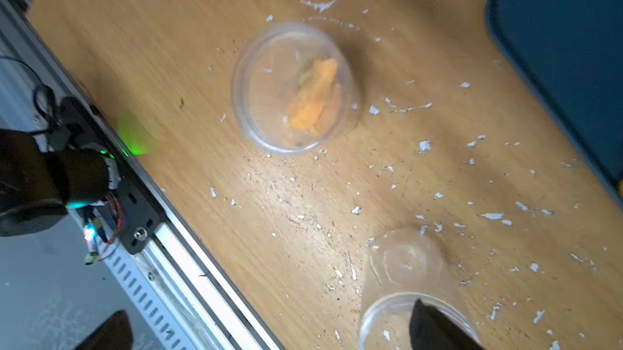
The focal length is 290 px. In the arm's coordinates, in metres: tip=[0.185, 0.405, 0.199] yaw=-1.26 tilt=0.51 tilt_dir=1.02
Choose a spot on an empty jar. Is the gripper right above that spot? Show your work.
Empty jar: pixel (388, 334)
Going straight down, the gripper lands at: (340, 199)
Offset right in the image ≈ 0.040 m
Offset up in the image ≈ -0.043 m
Image right, in the arm's axes = (cos(yaw), sin(yaw)) = (cos(-1.26), sin(-1.26)) = (0.306, -0.952)
Image up, in the arm's axes = (-sin(yaw), cos(yaw)) = (0.952, 0.306)
Move = offset right × image right + offset up × image up = 0.040 × (0.306, -0.952) + (-0.043) × (0.952, 0.306) = (-0.029, -0.051) m
New position = tip + move = (0.185, 0.405) + (-0.029, -0.051) = (0.156, 0.354) m
Distance to move = √((-0.029)² + (-0.051)²) = 0.059 m
Lined up (within 0.02 m)? 0.059 ≥ 0.02, so no
